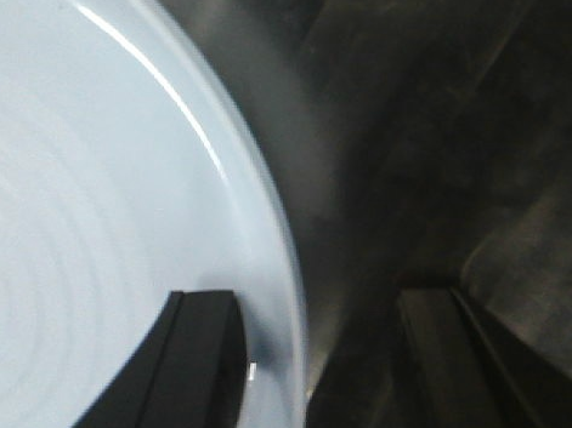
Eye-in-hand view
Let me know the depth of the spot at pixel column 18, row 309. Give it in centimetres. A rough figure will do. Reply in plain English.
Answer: From the lens, the spot at pixel column 18, row 309 is about 14 cm away.
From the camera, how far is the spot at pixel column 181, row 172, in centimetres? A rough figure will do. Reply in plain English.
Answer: Looking through the camera, the spot at pixel column 181, row 172 is about 12 cm away.
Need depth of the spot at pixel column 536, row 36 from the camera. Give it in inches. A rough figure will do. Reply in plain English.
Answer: The estimated depth of the spot at pixel column 536, row 36 from the camera is 4 in.
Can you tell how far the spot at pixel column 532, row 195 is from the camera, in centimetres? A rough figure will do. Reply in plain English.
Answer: Along the camera's viewing axis, the spot at pixel column 532, row 195 is 11 cm out.
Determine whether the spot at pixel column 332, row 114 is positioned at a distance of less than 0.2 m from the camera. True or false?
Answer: true
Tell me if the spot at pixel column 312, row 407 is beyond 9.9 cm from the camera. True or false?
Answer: true
